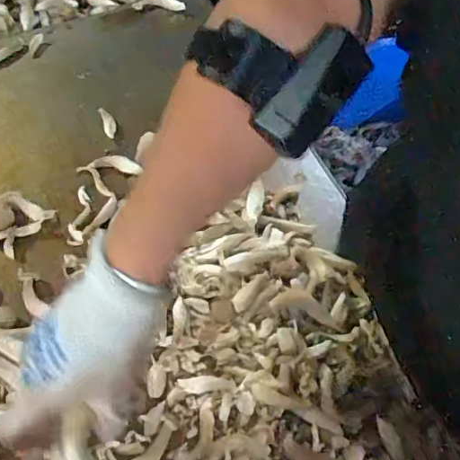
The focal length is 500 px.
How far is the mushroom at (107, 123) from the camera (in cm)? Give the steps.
Endpoints: (103, 108), (112, 139)
True span ≈ 3.7 cm
Span in the image = √((112 − 103)² + (139 − 108)²) = 32 px
Depth = focal length × true span ÷ span in the image = 500 × 3.7 ÷ 32 = 57.8 cm
